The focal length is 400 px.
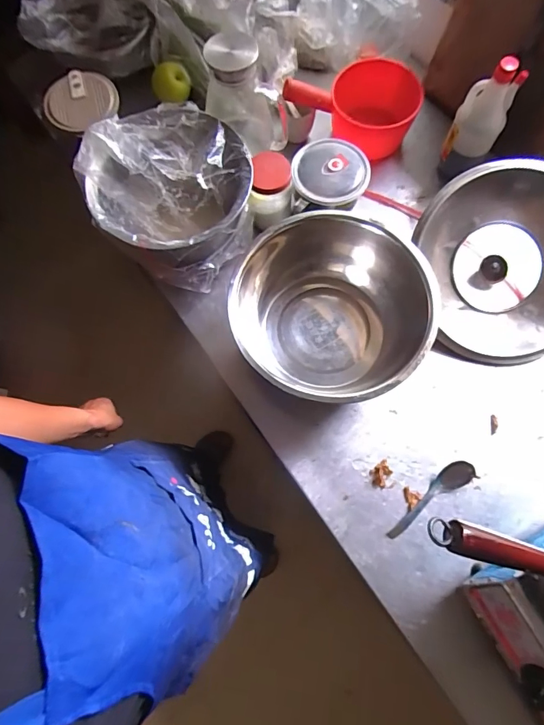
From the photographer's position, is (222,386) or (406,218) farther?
(222,386)

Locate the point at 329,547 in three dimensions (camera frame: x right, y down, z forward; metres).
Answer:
(0.228, 0.735, 1.607)

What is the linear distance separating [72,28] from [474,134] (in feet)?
2.77

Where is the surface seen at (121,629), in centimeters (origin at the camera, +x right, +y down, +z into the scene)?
(-11.6, 20.6, 31.1)

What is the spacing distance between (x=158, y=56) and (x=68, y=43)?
18.0 centimetres

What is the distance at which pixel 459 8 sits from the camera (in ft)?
2.73

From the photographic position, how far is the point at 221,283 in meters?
0.80

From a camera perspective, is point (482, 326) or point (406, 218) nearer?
point (482, 326)

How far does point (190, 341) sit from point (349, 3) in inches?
55.51

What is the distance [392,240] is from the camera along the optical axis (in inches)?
26.99

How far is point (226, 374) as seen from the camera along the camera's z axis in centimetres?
76.6

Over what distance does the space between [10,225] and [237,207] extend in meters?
1.76

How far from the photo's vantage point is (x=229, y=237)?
0.72 meters

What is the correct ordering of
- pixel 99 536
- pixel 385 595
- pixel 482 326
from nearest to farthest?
pixel 99 536, pixel 385 595, pixel 482 326

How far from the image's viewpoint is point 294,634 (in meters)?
1.45

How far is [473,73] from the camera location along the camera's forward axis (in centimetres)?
82.6

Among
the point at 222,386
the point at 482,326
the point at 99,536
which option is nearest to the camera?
the point at 99,536

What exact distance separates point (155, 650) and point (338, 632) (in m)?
1.33

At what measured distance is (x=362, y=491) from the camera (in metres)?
0.68

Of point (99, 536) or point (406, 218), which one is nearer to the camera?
point (99, 536)

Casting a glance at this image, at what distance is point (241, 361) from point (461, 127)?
24.19 inches

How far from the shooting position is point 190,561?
0.48 m

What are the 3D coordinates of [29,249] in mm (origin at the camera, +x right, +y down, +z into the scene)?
(-1185, -552, 1970)
